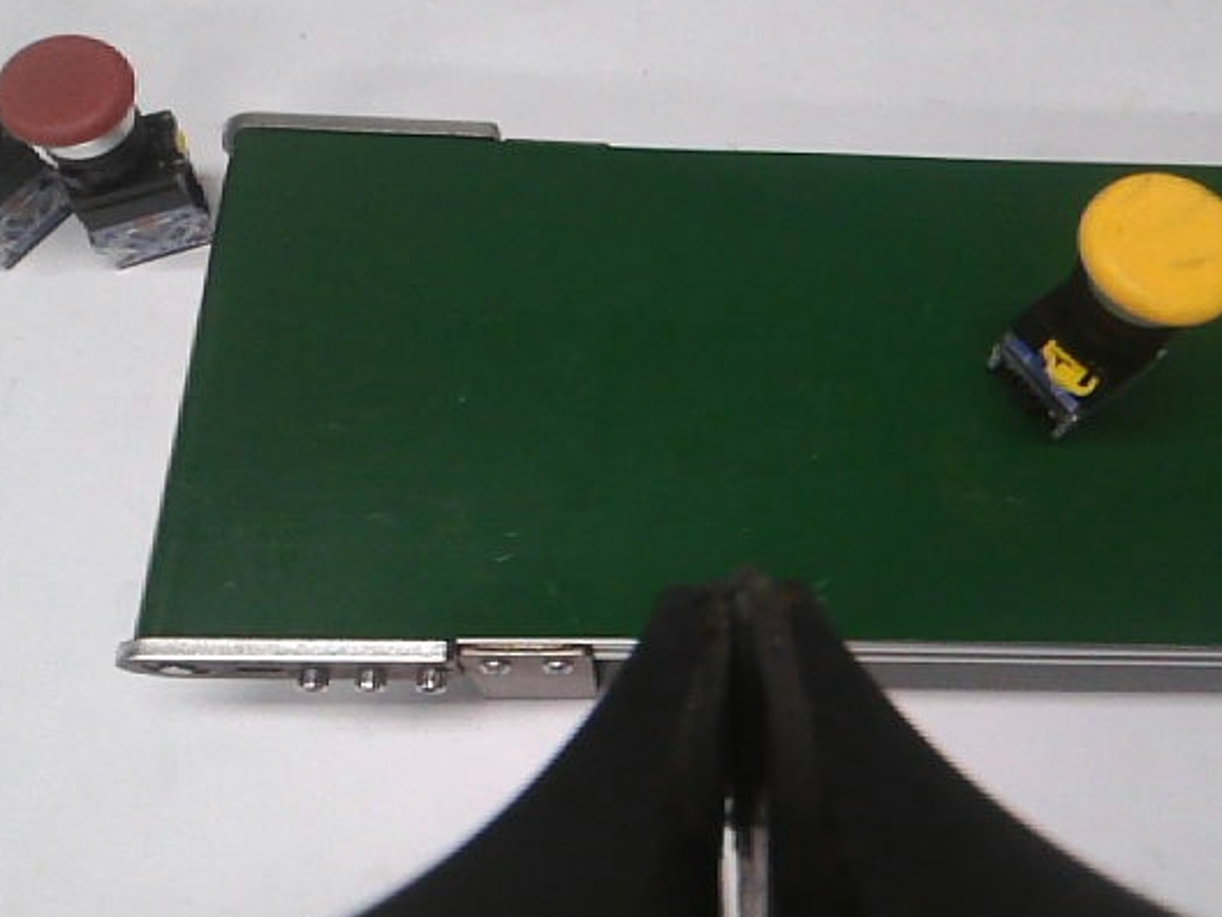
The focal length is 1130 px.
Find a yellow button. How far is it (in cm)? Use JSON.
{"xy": [1165, 244], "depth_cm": 25.5}
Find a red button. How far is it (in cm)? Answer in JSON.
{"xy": [63, 91], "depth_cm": 33.0}
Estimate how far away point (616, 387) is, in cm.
31.1
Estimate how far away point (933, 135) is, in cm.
43.5
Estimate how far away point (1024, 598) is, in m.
0.295
